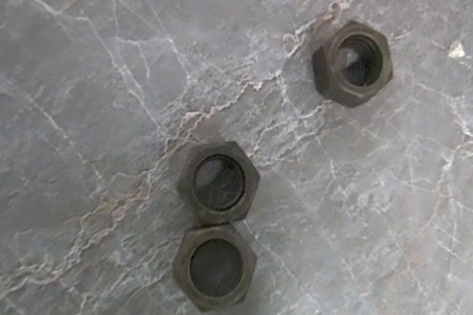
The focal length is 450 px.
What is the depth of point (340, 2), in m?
0.144
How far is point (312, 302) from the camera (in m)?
0.135
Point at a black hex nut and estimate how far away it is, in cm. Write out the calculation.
Location: (218, 179)
Endpoints: (178, 189), (258, 177)
Size in pixels = √((258 − 178)² + (189 − 177)²) = 81 px
True size ≈ 2.2 cm
Distance from the camera = focal length × true size / size in pixels = 450 × 2.2 / 81 = 12.2 cm
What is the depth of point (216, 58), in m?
0.136
